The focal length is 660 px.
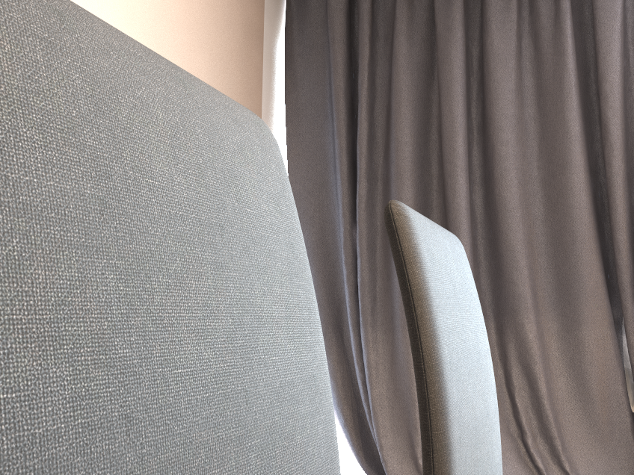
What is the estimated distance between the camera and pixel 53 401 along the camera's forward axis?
0.26 m

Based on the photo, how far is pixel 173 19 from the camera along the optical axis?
8.26ft

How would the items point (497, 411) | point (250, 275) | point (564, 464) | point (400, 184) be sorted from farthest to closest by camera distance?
point (400, 184), point (564, 464), point (497, 411), point (250, 275)

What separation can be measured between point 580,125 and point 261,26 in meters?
1.59

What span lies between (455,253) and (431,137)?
2257mm

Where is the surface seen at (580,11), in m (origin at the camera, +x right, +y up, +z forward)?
(1.28, 1.11, 3.08)

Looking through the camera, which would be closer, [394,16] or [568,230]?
[568,230]

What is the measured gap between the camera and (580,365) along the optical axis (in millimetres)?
2825

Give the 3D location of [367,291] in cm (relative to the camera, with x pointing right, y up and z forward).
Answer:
(24, -26, 310)

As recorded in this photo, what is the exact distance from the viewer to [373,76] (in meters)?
3.33

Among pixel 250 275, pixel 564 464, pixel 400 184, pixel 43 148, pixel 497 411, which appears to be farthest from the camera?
pixel 400 184

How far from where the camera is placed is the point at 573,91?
2.93 metres

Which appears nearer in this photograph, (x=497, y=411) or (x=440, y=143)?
(x=497, y=411)

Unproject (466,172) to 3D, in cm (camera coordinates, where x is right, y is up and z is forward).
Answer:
(70, 31, 302)

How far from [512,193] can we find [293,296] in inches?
105

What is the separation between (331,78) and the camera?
3.37m

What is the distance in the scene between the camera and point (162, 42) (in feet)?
8.02

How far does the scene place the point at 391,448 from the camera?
2.85 meters

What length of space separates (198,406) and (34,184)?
0.13 metres

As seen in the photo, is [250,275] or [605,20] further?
[605,20]

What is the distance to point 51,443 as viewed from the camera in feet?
0.84

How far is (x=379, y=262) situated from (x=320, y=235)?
1.26ft

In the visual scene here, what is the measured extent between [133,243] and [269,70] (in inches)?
123
